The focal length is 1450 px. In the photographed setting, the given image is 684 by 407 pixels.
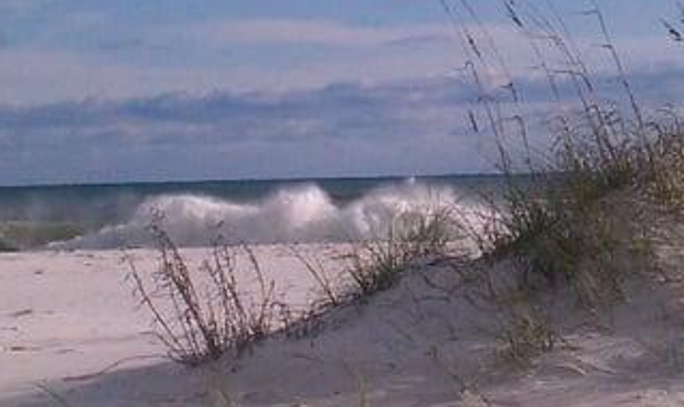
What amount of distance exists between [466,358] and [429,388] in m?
0.26

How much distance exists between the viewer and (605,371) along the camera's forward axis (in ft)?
20.3

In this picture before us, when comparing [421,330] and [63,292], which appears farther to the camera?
[63,292]

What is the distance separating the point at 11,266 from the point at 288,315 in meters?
10.3

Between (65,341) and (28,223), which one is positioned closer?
(65,341)

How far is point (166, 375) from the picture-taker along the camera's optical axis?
23.9 ft

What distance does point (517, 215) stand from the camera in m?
7.18

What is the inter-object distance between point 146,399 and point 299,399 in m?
0.79

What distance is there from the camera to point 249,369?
277 inches

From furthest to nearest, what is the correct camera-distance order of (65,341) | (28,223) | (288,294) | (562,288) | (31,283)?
(28,223) > (31,283) > (288,294) > (65,341) > (562,288)

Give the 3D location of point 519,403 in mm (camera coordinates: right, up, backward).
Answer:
(741, -835, -6029)

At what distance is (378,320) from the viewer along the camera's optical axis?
724cm

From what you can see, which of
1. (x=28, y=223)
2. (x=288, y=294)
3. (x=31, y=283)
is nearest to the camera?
(x=288, y=294)

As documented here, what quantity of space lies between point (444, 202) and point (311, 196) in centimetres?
1952

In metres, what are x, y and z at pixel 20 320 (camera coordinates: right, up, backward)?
(-2.65, -0.96, -12.26)

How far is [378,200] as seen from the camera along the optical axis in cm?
2558

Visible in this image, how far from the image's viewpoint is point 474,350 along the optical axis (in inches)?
260

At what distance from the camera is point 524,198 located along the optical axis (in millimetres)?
7230

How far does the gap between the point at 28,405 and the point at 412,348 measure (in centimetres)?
188

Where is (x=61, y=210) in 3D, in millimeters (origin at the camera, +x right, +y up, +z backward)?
(-7586, -198, -40078)

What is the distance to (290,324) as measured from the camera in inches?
296

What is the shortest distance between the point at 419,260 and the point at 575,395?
1921 millimetres
